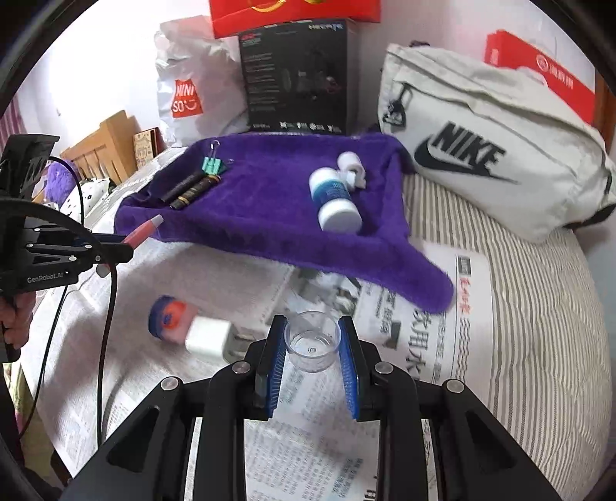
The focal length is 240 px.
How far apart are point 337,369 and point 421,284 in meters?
0.085

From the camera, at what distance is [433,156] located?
257 mm

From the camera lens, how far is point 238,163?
0.335 meters

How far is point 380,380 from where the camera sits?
0.071 metres

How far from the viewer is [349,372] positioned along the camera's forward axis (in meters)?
0.079

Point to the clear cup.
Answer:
[313,341]

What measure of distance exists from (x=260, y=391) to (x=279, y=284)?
0.128 m

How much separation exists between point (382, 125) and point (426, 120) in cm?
7.7

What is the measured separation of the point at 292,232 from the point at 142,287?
16.5cm

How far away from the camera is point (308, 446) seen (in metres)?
0.109

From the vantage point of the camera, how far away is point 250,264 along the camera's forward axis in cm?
20.9

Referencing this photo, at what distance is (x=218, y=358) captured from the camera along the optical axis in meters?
0.133

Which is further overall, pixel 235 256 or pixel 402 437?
pixel 235 256

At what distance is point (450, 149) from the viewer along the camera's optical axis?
0.233 meters

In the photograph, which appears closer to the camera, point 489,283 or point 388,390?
point 388,390

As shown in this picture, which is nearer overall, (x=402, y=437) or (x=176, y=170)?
(x=402, y=437)

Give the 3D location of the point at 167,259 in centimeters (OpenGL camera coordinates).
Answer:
(-15.6, 0.3, -21.9)

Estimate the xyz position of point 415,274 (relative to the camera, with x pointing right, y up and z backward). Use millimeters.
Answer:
(73, -9, -160)
